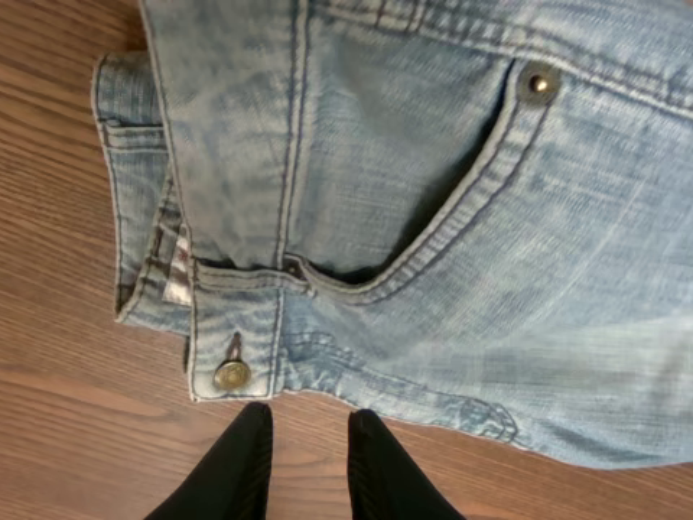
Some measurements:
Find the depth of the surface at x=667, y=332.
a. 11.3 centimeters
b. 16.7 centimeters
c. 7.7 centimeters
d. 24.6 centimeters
d.
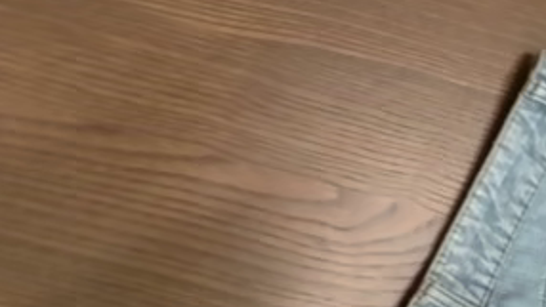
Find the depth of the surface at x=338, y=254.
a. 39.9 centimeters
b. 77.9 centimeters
a.
